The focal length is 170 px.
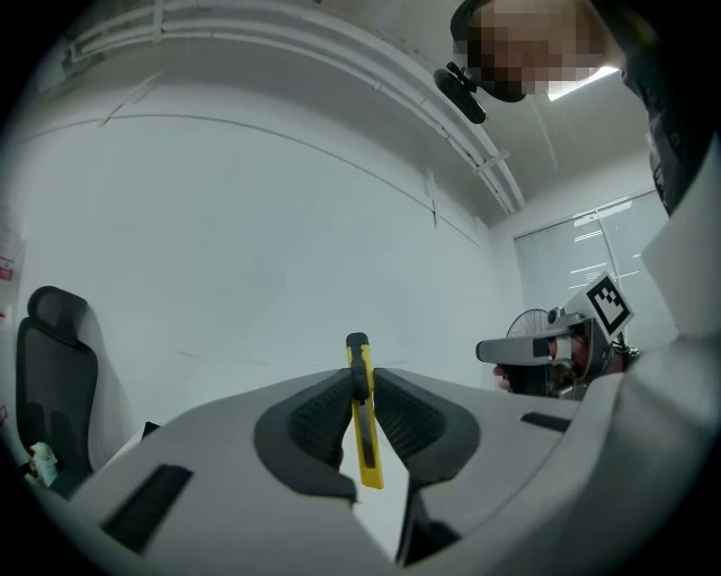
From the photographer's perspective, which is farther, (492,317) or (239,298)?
(492,317)

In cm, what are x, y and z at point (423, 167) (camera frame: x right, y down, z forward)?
(61.4, -119.2, 141.3)

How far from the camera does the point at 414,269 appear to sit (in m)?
0.991

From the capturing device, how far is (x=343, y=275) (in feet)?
2.457

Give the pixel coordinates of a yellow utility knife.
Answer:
(363, 416)

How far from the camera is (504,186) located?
4.726 feet

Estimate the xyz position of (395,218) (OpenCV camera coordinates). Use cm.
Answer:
(21.9, -42.8, 100.0)

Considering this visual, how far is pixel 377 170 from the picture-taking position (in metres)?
1.011

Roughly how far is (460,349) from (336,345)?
38.29 inches

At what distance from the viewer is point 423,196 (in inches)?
48.13

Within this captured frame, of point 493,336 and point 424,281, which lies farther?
point 493,336

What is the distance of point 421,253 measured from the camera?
1.061 m

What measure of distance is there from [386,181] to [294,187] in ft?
2.099

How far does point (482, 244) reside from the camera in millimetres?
1715

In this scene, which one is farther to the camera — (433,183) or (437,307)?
(433,183)

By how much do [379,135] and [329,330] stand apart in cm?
161.5

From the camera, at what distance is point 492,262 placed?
179.9cm

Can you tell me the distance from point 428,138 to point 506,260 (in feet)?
5.928
